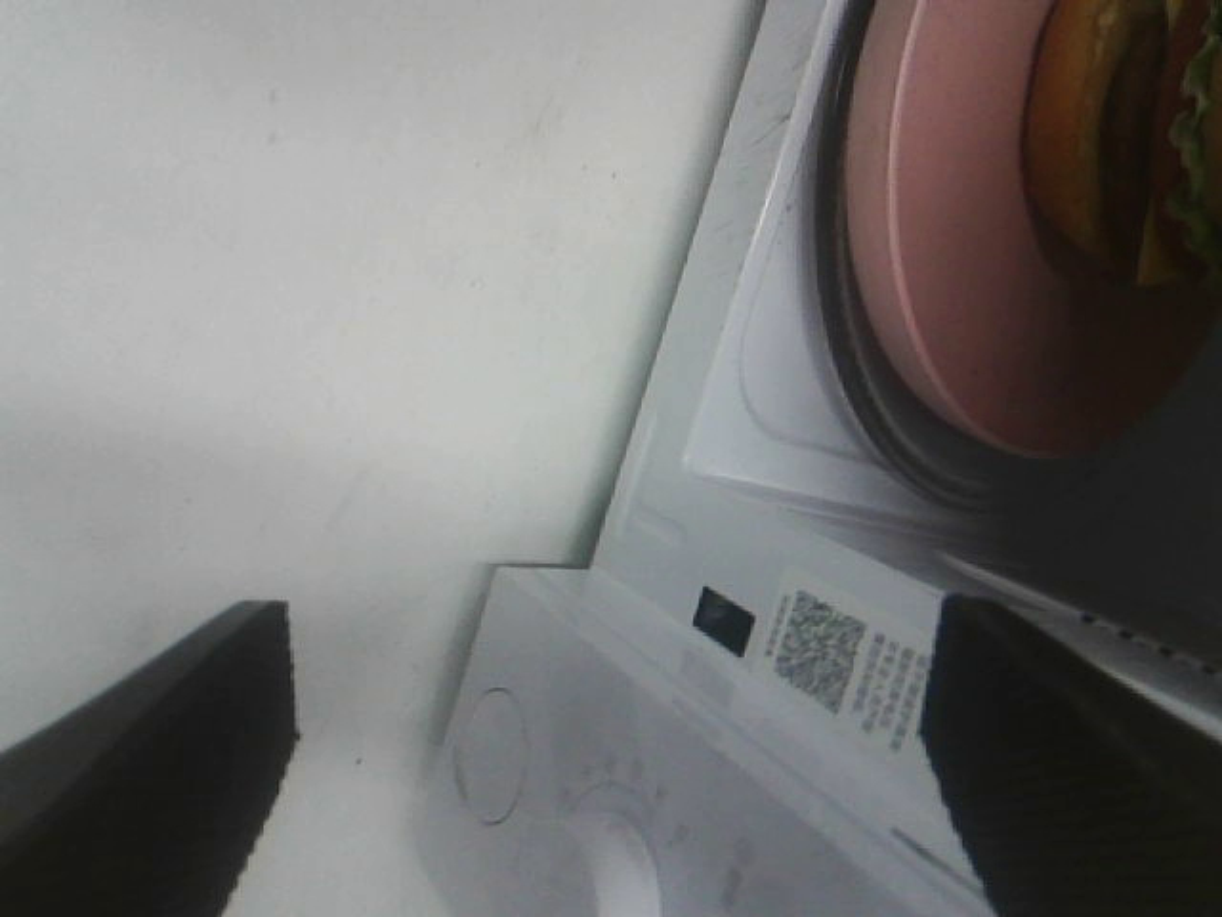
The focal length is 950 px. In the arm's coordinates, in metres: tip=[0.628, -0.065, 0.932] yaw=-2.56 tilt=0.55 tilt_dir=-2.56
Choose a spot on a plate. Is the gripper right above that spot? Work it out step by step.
Plate: at (957, 232)
Where the gripper would land: (259, 334)
Gap right in the picture ~ 0.205 m
Gap up in the picture ~ 0.021 m
Picture right, in the arm's axes = (cos(yaw), sin(yaw)) = (cos(-2.56), sin(-2.56)) = (-0.836, -0.549)
Picture up, in the arm's axes = (-sin(yaw), cos(yaw)) = (0.549, -0.836)
Move = gap right * picture right + gap up * picture up = 0.205 * (-0.836, -0.549) + 0.021 * (0.549, -0.836) = (-0.160, -0.130) m
Goal = tip + move = (0.628, -0.065) + (-0.160, -0.130) = (0.468, -0.195) m
Distance to move = sqrt((-0.160)**2 + (-0.130)**2) = 0.206 m
Lined up (within 0.02 m)? 0.206 >= 0.02, so no
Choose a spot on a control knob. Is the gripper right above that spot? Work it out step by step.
Control knob: at (621, 872)
Where the gripper would land: (259, 334)
Gap right in the picture ~ 0.037 m
Gap up in the picture ~ -0.097 m
Picture right, in the arm's axes = (cos(yaw), sin(yaw)) = (cos(-2.56), sin(-2.56)) = (-0.836, -0.549)
Picture up, in the arm's axes = (-sin(yaw), cos(yaw)) = (0.549, -0.836)
Move = gap right * picture right + gap up * picture up = 0.037 * (-0.836, -0.549) + (-0.097) * (0.549, -0.836) = (-0.084, 0.061) m
Goal = tip + move = (0.628, -0.065) + (-0.084, 0.061) = (0.544, -0.004) m
Distance to move = sqrt((-0.084)**2 + 0.061**2) = 0.104 m
Lined up (within 0.02 m)? 0.104 >= 0.02, so no
